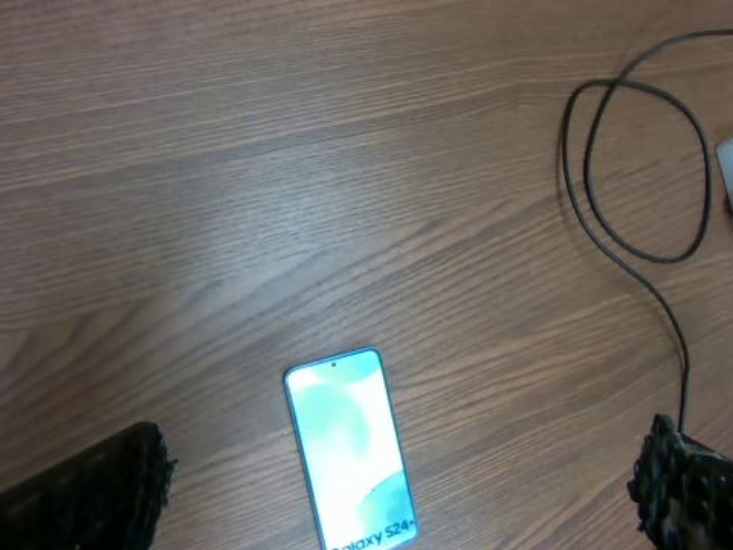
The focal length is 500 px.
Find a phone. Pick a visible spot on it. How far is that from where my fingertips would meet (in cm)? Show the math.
Where the fingertips would meet: pixel (407, 451), depth: about 9.5 cm
Phone: pixel (341, 407), depth: about 37.8 cm
Forward = object depth - fingertip depth = 37.8 - 9.5 = 28.3 cm
Right of the fingertips: about -5.3 cm
Down from the fingertips: about 6.6 cm
Distance = sqrt(forward^2 + right^2 + down^2) = sqrt(28.3^2 + (-5.3)^2 + 6.6^2) = 29.5 cm
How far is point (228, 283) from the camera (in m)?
0.360
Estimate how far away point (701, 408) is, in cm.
52.7
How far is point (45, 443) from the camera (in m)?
0.315
